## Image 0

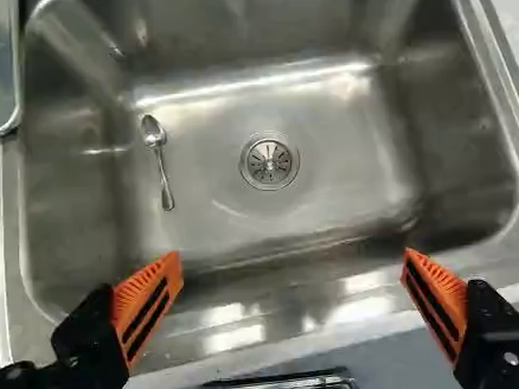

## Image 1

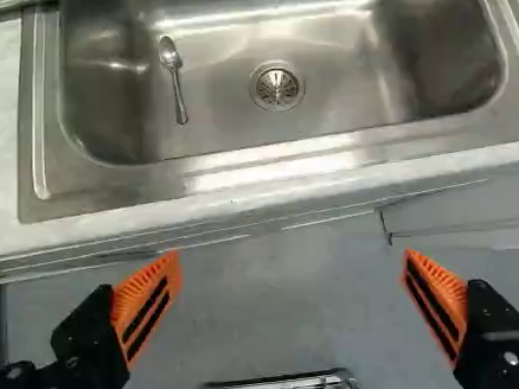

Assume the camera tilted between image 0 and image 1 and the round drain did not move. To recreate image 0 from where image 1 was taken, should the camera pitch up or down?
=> Up.
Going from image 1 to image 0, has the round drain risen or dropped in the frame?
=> Dropped.
